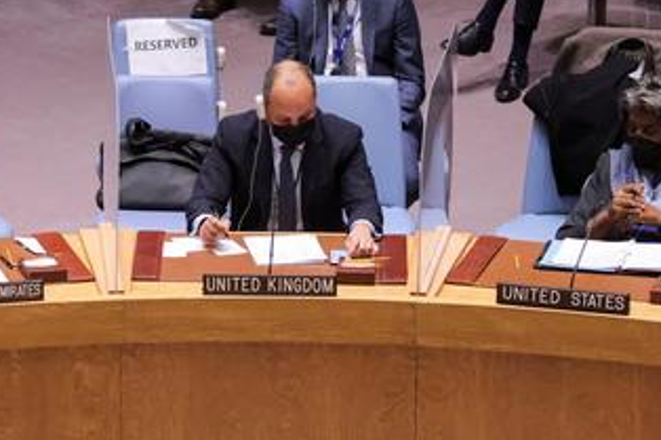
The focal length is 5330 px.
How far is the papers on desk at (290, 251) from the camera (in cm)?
1319.5
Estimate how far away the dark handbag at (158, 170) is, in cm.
1544.5
